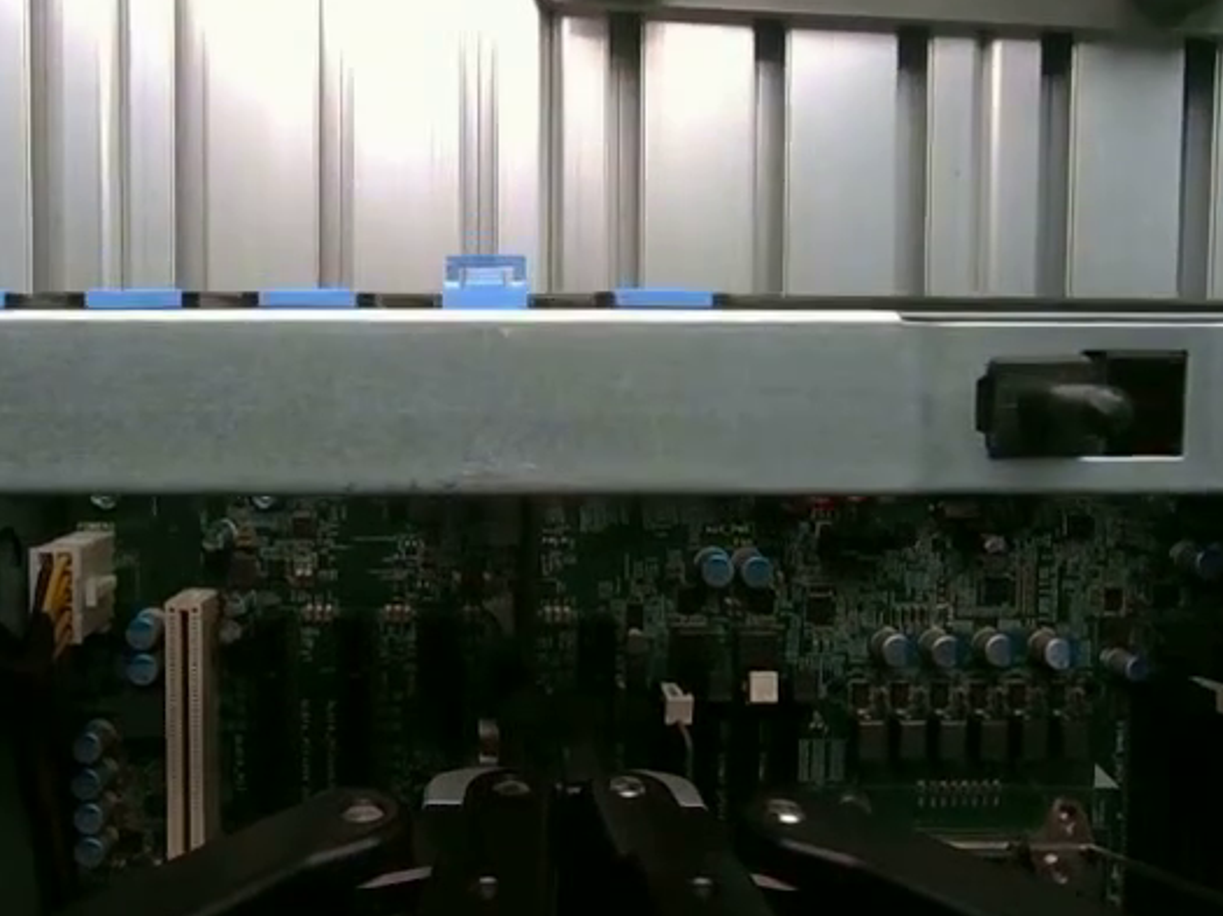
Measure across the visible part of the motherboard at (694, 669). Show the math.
True size ≈ 27.6 cm
Edges: (69, 688), (1150, 656)
Size in pixels = √((1150 - 69)² + (688 - 656)²) = 1081 px
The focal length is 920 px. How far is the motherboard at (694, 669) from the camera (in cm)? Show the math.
Distance from the camera = focal length · true size / size in pixels = 920 · 27.6 / 1081 = 23.5 cm
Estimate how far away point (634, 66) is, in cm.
24.8
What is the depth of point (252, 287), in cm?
24.8
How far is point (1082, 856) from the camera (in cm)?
23.5
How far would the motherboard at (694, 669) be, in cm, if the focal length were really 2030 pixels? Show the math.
Distance from the camera = focal length · true size / size in pixels = 2030 · 27.6 / 1081 = 51.8 cm
